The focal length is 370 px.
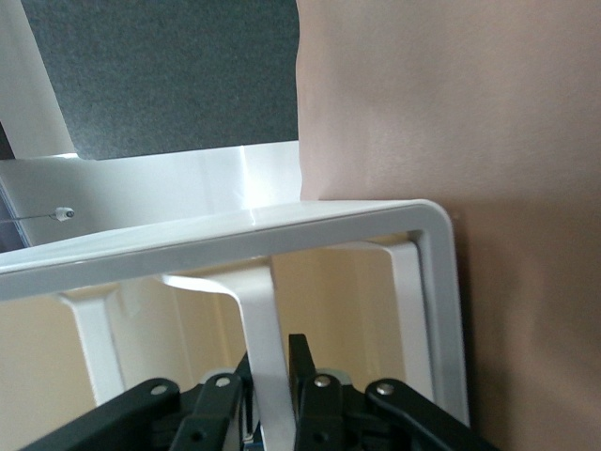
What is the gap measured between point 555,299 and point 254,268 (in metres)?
0.109

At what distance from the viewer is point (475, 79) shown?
0.462ft

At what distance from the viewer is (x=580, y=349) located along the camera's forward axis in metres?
0.109

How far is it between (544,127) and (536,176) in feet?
0.050

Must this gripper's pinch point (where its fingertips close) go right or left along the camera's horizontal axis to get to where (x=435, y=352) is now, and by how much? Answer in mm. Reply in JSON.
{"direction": "right", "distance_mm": 70}

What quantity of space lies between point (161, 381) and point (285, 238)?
0.067m

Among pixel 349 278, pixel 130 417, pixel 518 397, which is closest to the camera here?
pixel 130 417

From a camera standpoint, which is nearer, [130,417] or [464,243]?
[130,417]

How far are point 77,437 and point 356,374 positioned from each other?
17.6 centimetres

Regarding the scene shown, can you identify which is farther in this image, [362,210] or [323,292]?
[323,292]

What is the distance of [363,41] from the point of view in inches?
9.94

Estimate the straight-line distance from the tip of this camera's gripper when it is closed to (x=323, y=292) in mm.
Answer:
100

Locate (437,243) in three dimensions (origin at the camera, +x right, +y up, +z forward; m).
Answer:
(0.058, -0.006, 0.157)

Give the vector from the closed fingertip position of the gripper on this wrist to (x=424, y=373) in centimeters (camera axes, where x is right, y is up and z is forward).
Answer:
(6.7, -0.4, 0.4)

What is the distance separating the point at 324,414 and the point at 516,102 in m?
0.116

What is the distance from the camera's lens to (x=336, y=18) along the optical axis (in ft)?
1.006

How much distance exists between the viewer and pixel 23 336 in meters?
0.179

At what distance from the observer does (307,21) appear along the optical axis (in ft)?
1.372

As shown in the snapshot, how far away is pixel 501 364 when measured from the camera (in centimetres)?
14.7

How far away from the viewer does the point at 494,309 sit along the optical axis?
5.80 inches

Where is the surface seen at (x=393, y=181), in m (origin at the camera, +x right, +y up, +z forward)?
(0.058, 0.031, 0.233)

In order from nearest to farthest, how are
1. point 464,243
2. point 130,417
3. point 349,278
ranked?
point 130,417 → point 464,243 → point 349,278

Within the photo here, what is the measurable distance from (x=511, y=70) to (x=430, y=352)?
0.120m

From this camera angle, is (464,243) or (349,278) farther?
(349,278)

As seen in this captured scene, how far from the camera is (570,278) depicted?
109mm

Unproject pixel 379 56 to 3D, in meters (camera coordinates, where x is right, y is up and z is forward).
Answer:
(0.048, 0.109, 0.228)

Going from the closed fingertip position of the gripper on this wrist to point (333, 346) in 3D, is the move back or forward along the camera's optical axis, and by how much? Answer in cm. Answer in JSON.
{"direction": "forward", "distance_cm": 9.0}
